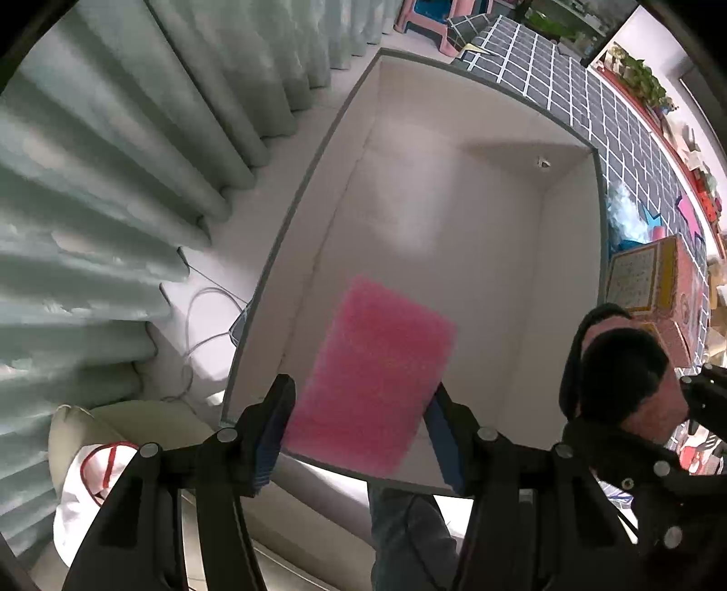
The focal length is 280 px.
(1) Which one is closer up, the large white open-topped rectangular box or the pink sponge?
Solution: pink sponge
